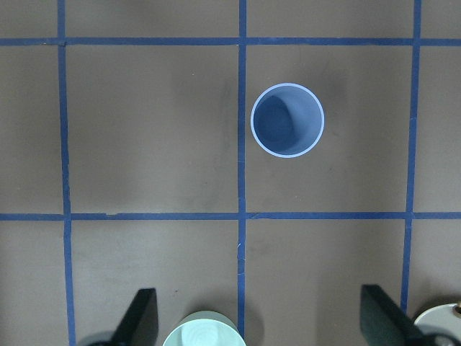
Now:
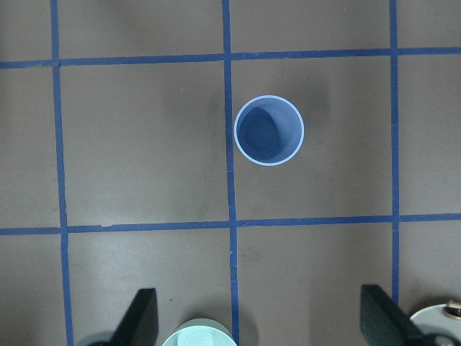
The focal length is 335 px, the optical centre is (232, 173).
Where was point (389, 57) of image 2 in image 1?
[411, 47]
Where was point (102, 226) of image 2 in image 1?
[107, 214]
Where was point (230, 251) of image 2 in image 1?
[238, 243]
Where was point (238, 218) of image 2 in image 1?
[247, 210]
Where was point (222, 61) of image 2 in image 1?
[236, 45]
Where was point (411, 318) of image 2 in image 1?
[419, 317]
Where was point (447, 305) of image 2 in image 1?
[458, 304]
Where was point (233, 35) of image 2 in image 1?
[249, 18]
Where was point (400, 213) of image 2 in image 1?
[414, 210]
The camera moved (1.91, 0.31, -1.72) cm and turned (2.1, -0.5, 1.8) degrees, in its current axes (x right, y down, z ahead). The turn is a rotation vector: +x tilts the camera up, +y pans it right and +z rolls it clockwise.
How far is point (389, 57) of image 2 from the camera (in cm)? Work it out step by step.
In image 1: (411, 47)
Lens distortion: small
Corrected for the turn = (411, 47) rotated by (-2.1, 0.5, -1.8) degrees = (409, 55)
Shift in x = 409 - 389 = 20 px
Pixels from centre = 409 - 232 = 177 px
Depth = (focal length * move right - pixels from centre * move ahead) / shift = (335 * 1.91 - 177 * (-1.72)) / 20 = (639.85 - (-304.44)) / 20 = 944.29 / 20 = 47.2 cm
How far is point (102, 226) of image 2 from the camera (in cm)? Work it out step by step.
In image 1: (107, 214)
Lens distortion: small
Corrected for the turn = (107, 214) rotated by (-2.1, 0.5, -1.8) degrees = (111, 230)
Shift in x = 111 - 102 = 9 px, too small to triangulate
Depth by eye: about 48.5 cm
